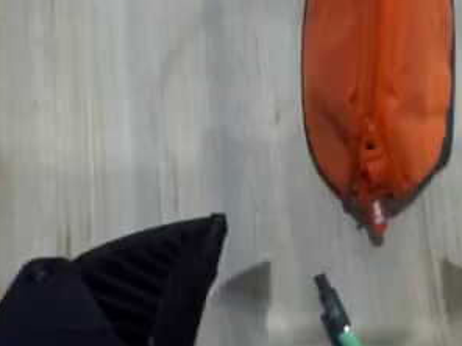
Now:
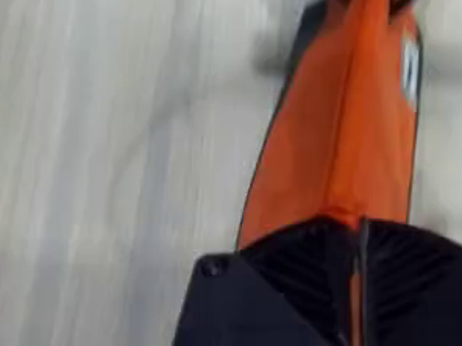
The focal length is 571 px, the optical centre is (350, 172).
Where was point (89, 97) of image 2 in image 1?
out of view
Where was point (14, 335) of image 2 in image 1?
[128, 187]
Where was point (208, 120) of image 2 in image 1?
out of view
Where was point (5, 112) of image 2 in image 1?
out of view
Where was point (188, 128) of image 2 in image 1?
out of view
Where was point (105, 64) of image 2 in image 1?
out of view
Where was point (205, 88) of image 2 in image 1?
out of view
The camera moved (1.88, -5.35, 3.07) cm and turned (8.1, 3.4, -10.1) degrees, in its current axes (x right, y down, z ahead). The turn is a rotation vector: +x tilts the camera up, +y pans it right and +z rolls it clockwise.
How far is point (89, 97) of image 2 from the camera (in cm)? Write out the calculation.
Match in image 1: out of view, so can't triangulate
Depth: about 33.0 cm
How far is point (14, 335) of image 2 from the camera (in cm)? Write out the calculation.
Match in image 1: (128, 187)
Lens distortion: small
With the camera's turn undone = (128, 187) rotated by (-8.1, -3.4, 10.1) degrees = (80, 226)
Parallax in y = 226 - 335 = -109 px
Pixels from centre = 226 - 172 = 54 px
Depth = (focal length * move down - pixels from centre * move ahead) / parallax = (571 * (-5.35) - 54 * 3.07) / (-109) = (-3054.85 - 165.78) / (-109) = -3220.63 / (-109) = 29.5 cm
